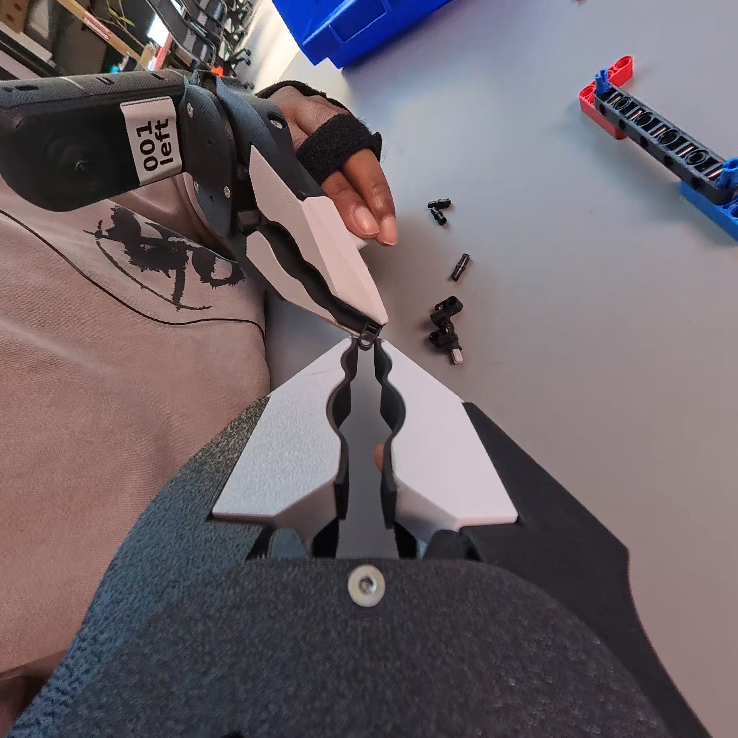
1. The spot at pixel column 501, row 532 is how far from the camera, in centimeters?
roughly 6.1 cm
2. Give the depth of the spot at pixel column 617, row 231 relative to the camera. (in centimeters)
roughly 14.1 cm
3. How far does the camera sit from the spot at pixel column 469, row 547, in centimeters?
roughly 6.0 cm
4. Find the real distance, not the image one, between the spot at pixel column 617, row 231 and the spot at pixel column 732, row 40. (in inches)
roughly 3.5 in
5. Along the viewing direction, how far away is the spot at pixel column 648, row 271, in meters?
roughly 0.130 m
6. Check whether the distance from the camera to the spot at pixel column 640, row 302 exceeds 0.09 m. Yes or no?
yes
